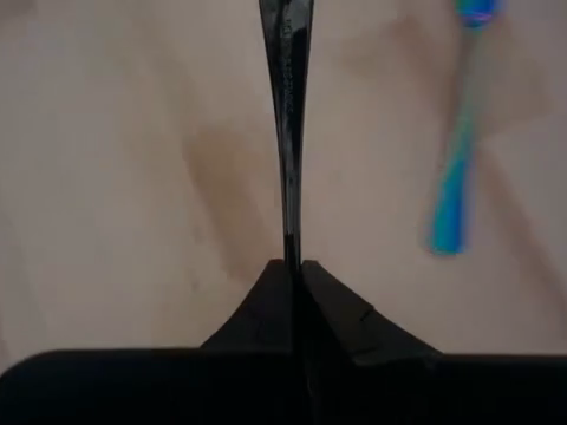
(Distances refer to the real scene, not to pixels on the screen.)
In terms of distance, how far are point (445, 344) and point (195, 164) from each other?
14.5 cm

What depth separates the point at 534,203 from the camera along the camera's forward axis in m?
0.191

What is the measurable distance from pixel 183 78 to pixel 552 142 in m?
0.190

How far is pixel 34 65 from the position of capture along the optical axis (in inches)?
7.61

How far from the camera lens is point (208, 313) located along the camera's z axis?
0.175 meters

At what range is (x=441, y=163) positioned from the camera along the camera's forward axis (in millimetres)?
193

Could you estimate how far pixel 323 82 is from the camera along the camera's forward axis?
198 millimetres

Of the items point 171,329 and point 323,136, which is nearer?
point 171,329

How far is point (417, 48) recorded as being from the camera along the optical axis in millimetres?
204

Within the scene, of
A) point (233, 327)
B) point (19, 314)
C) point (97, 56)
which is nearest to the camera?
point (233, 327)

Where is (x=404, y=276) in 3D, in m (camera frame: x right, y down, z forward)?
(0.057, 0.030, 0.181)

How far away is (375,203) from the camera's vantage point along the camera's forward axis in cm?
18.7

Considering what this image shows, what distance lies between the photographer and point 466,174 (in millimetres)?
192

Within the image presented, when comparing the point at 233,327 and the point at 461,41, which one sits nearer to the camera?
the point at 233,327

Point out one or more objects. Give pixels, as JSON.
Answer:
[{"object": "dark metal fork", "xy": [285, 118]}]

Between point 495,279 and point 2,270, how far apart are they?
233mm

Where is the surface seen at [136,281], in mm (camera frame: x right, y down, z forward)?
(-69, 32, 176)

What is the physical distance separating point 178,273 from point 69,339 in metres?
0.058
